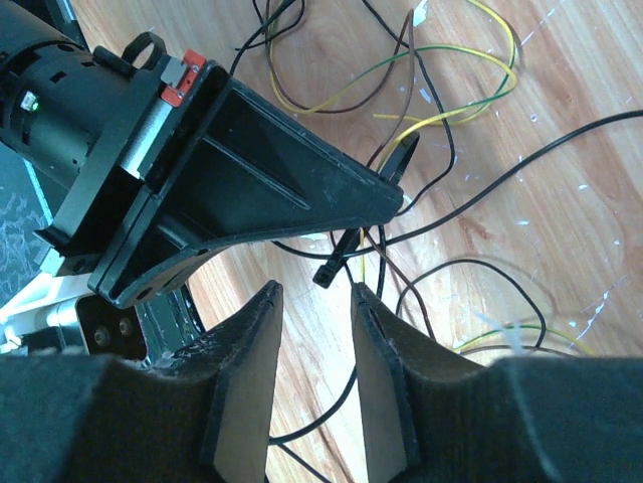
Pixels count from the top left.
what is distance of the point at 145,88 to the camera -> 13.5 cm from the camera.
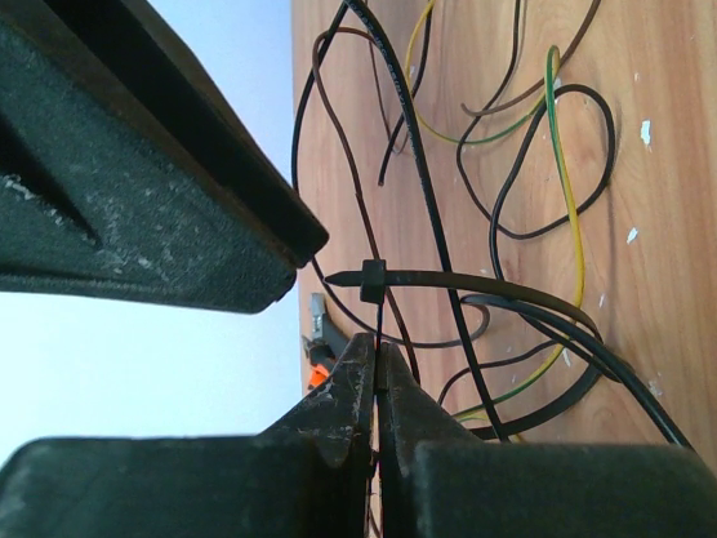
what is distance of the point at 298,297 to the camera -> 68.2 cm from the camera.
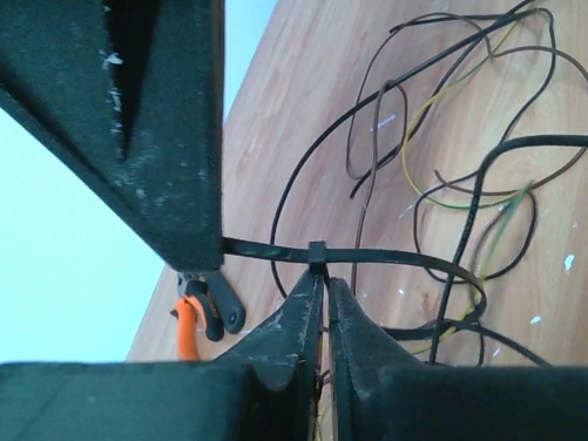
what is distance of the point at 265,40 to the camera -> 71.9 cm from the camera.
